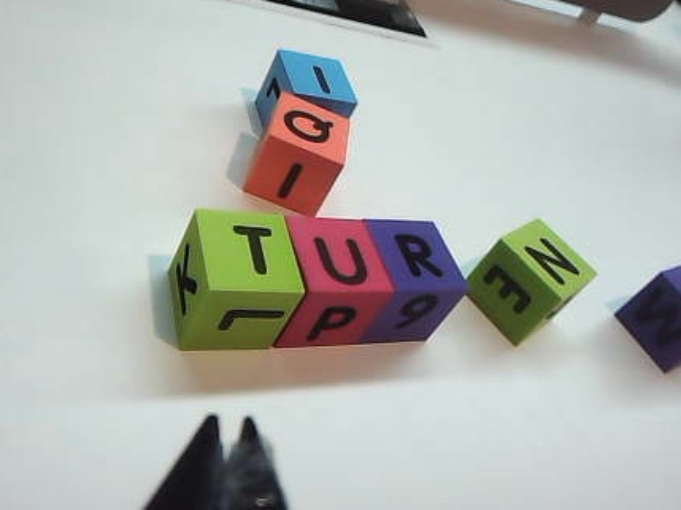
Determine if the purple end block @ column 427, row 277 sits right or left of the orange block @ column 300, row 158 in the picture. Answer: Right
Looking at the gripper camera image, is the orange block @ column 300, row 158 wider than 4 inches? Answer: No
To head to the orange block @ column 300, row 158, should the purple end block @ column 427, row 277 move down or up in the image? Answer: Up
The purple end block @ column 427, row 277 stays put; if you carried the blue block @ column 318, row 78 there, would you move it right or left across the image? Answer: Right
